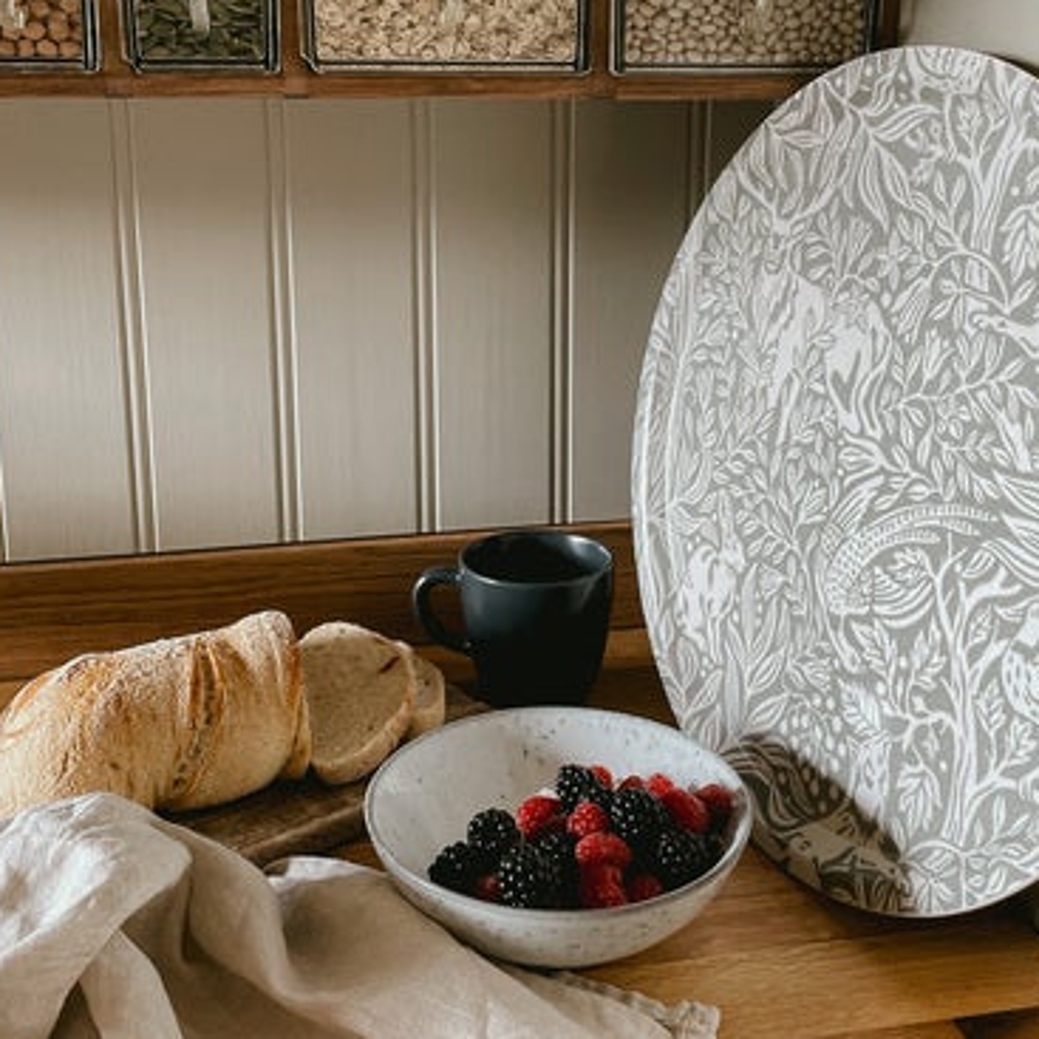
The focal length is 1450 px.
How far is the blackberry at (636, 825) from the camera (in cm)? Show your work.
Endpoints: (612, 791), (661, 840)
Physical size ≈ 4.0 cm
Size in pixels = √((661 − 612)² + (840 − 791)²) = 69 px
Depth = focal length × physical size / size in pixels = 1450 × 4.0 / 69 = 84.1 cm
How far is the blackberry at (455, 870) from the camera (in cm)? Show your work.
Endpoints: (428, 869), (485, 891)
Physical size ≈ 3.5 cm
Size in pixels = √((485 − 428)² + (891 − 869)²) = 61 px
Depth = focal length × physical size / size in pixels = 1450 × 3.5 / 61 = 83.2 cm
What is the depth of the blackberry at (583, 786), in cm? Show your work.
Endpoints: (553, 790), (613, 790)
Physical size ≈ 3.7 cm
Size in pixels = 613 − 553 = 60 px
Depth = focal length × physical size / size in pixels = 1450 × 3.7 / 60 = 89.4 cm
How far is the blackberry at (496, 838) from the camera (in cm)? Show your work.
Endpoints: (475, 815), (511, 853)
Physical size ≈ 3.1 cm
Size in pixels = √((511 − 475)² + (853 − 815)²) = 52 px
Depth = focal length × physical size / size in pixels = 1450 × 3.1 / 52 = 86.4 cm
